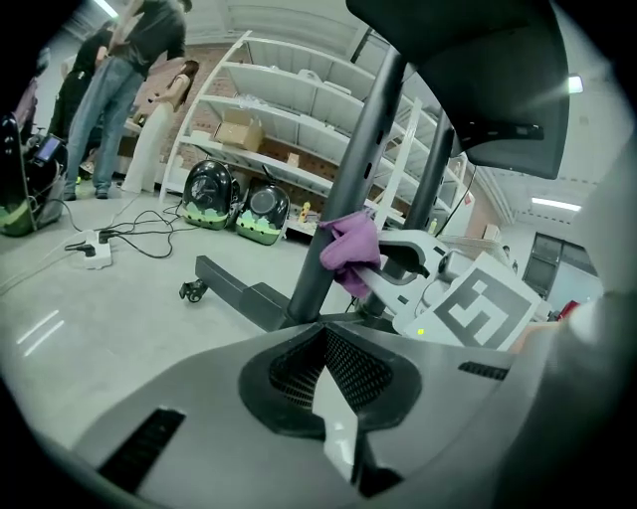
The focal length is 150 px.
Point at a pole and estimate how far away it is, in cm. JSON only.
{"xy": [350, 179], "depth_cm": 17.3}
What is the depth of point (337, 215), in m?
0.183
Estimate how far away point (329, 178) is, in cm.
175.5
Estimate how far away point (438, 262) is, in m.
0.134
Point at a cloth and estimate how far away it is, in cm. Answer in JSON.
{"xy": [350, 250], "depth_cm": 16.4}
